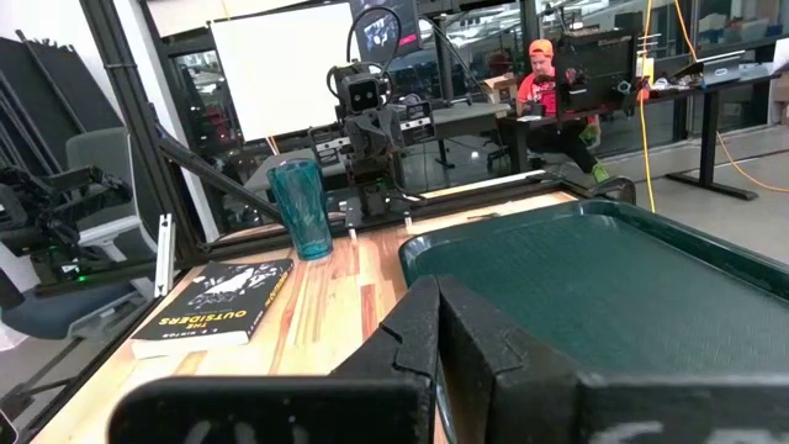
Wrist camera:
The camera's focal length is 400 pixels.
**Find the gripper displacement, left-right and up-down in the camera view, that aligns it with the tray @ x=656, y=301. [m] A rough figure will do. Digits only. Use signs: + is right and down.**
(0.24, 0.15)

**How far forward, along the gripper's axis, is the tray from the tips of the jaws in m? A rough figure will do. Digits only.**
0.24

